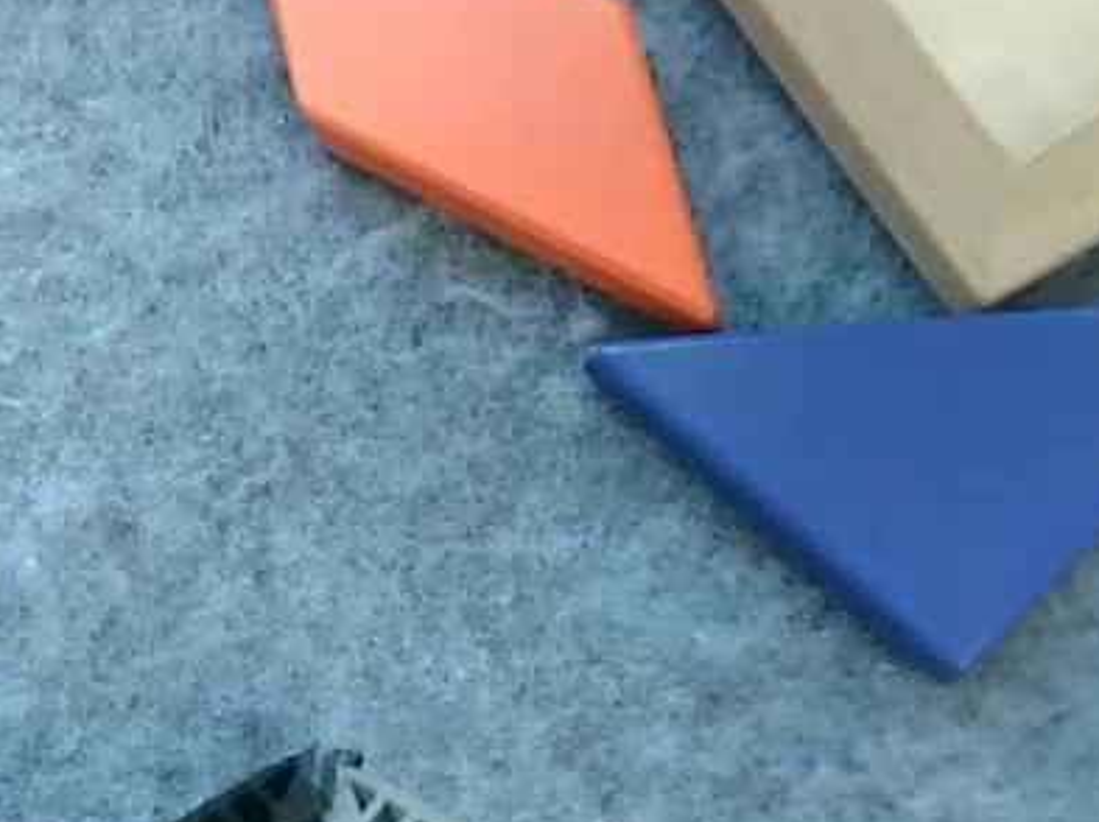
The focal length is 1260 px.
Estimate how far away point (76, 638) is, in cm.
14.3
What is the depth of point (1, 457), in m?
0.146
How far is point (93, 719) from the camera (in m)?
0.142
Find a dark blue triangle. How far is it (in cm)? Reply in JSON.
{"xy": [963, 454], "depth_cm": 12.0}
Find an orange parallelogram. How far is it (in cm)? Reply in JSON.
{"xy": [473, 90], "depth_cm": 13.0}
